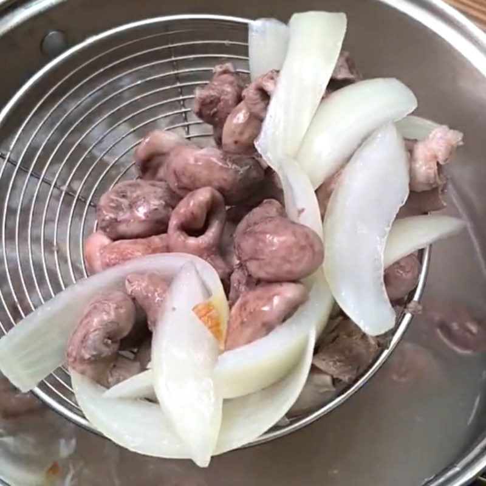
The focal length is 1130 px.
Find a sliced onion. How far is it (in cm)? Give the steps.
Pixel: (158, 429)
Edge pixels: (92, 423), (296, 398)
Apparent size = √((296 - 92)² + (423 - 398)²) = 206 px
Real size ≈ 7.5 cm
Distance from the camera = focal length · real size / apparent size = 1130 · 7.5 / 206 = 41.1 cm
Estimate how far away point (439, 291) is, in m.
0.53
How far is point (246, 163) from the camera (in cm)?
44.1
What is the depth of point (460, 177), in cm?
53.4
